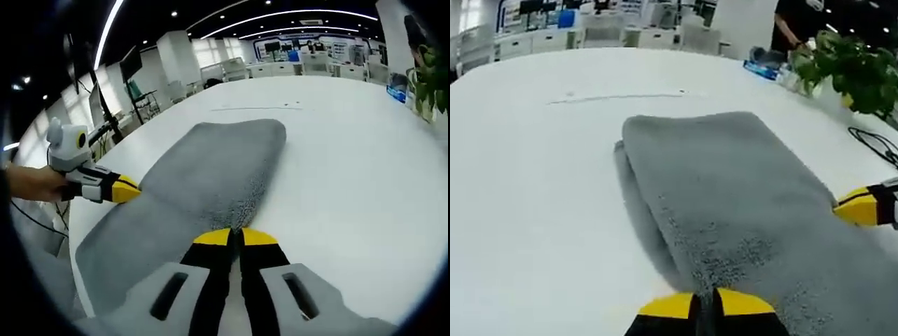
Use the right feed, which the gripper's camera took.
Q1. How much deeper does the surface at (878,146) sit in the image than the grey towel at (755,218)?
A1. 31.9 cm

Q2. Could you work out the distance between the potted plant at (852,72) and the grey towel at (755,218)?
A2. 62.6 cm

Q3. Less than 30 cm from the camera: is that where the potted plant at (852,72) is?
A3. no

